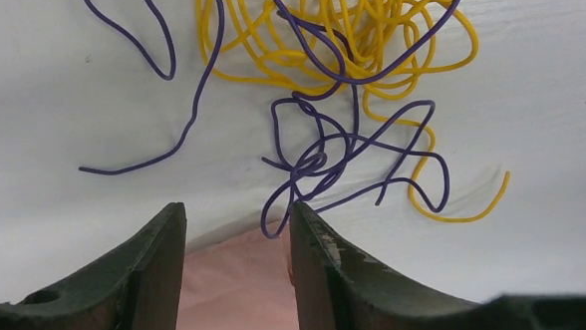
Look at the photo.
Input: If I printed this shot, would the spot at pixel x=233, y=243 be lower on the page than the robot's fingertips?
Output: yes
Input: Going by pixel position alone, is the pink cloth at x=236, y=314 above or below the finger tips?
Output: below
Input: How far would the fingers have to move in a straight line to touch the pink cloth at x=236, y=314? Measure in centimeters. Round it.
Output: 10 centimeters
